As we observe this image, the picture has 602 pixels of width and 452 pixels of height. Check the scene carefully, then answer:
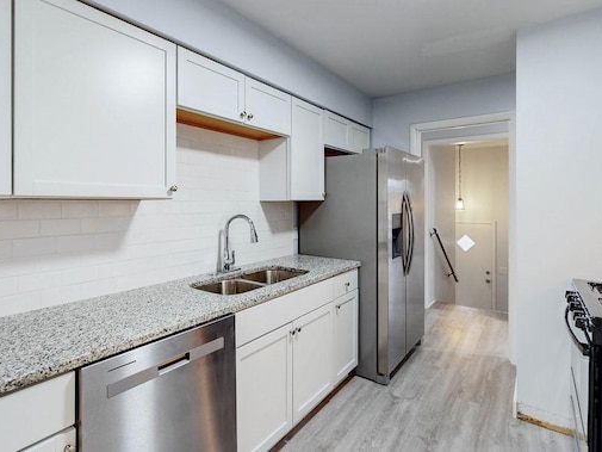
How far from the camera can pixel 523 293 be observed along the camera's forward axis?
239cm

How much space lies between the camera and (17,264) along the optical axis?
1.46 metres

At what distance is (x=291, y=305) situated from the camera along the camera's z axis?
81.4 inches

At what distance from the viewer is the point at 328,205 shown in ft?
9.91

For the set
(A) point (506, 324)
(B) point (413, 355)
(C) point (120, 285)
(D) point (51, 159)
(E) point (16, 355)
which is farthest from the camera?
(A) point (506, 324)

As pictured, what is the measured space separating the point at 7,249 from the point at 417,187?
2.92 meters

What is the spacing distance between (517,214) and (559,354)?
878 millimetres

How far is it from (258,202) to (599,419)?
2.18m

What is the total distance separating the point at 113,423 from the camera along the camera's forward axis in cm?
117

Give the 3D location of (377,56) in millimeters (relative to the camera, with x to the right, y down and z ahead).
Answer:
(571, -1282, 2818)

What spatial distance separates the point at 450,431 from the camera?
2239 mm

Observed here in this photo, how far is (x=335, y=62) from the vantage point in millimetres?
2913

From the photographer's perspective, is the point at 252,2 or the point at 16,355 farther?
the point at 252,2

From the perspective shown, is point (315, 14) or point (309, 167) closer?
point (315, 14)

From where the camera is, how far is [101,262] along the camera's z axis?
1768 mm

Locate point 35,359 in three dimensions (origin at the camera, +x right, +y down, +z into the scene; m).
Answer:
(-0.78, 0.39, 1.03)

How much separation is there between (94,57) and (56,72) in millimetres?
174

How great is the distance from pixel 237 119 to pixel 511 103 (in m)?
2.46

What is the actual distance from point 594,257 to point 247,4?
2446 millimetres

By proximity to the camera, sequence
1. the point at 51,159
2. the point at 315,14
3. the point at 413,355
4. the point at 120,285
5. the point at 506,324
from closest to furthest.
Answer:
the point at 51,159, the point at 120,285, the point at 315,14, the point at 413,355, the point at 506,324

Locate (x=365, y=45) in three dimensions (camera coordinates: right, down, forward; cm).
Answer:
(45, -128, 263)

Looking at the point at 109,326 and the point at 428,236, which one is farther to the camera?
the point at 428,236

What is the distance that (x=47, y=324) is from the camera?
4.37 feet
